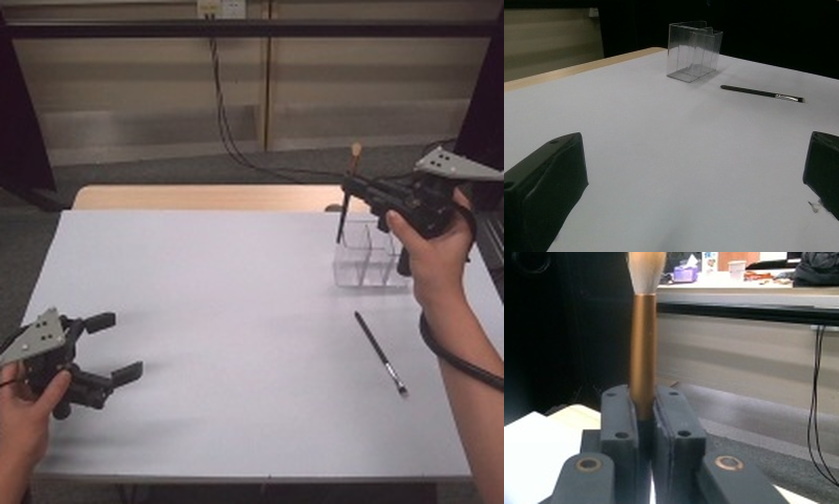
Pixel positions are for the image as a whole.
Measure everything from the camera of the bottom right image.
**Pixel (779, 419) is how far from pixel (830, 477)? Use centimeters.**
About 39.5 centimeters.

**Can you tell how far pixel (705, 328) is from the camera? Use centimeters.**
About 161.3 centimeters.

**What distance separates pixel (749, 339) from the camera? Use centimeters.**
About 150.9 centimeters.

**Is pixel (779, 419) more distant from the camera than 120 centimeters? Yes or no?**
Yes.

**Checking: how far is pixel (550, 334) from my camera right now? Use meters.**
About 1.434 meters.

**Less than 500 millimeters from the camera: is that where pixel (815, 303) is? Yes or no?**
No.

